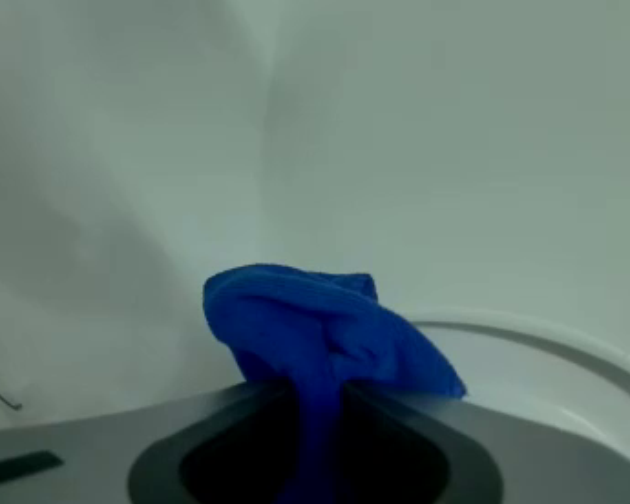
Question: what depth is the point at (84,362) at
A rough figure will do.
Answer: Somewhere near 19 inches.

Question: Let me know the depth of the point at (181,152). A rough figure will do.
Answer: The point at (181,152) sits about 18 inches away.

Question: Given the point at (378,55) and the point at (304,70), return the one farther from the camera.
Answer: The point at (304,70) is the farther one.

Question: How far away does the point at (189,227) sit from the point where this was shot? A rough figure will do.
Answer: The point at (189,227) sits about 21 inches away.

Question: How much distance separates the camera from the point at (174,81)? A rough figure will do.
Answer: 16 inches or so.

Question: So how far away from us is the point at (225,44) in this picture? A rough figure will do.
Answer: It's 17 inches away.

